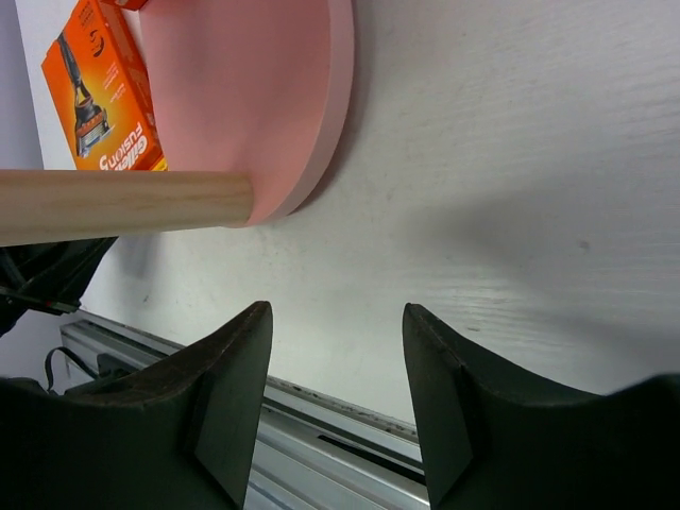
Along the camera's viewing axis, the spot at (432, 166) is 18.1 centimetres out.
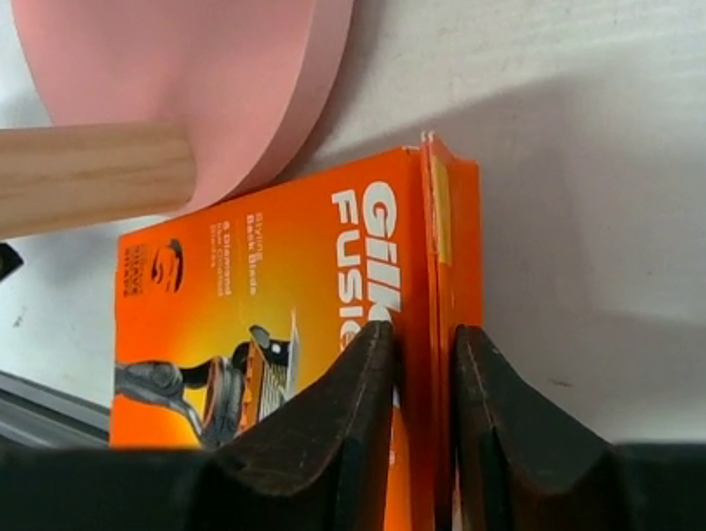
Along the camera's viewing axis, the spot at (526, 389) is 10.0 centimetres out.
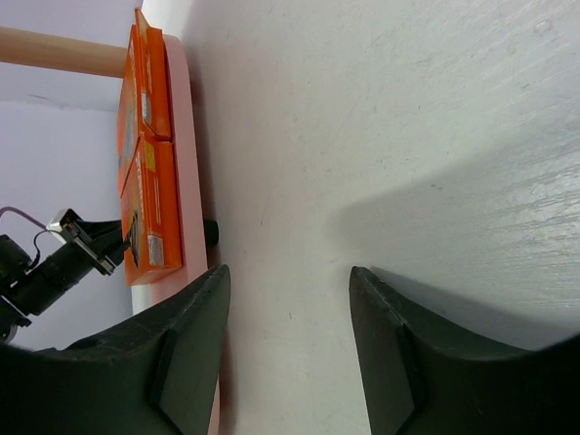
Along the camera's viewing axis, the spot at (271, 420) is 22.4 centimetres out.
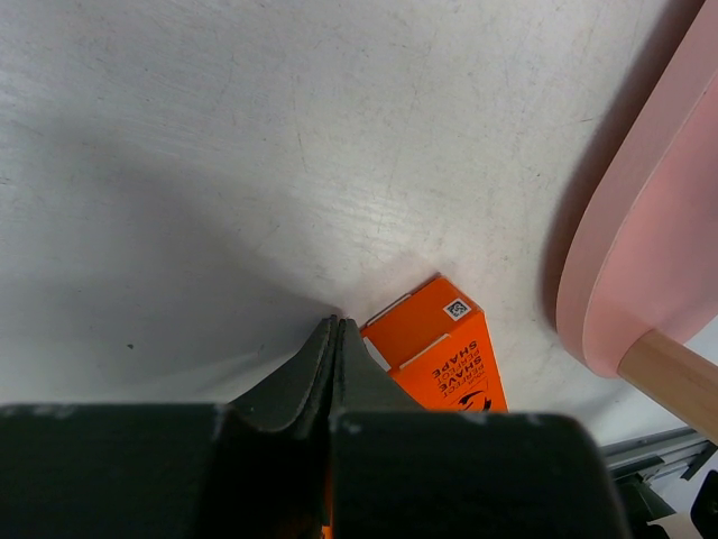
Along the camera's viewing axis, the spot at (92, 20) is 8.2 centimetres out.
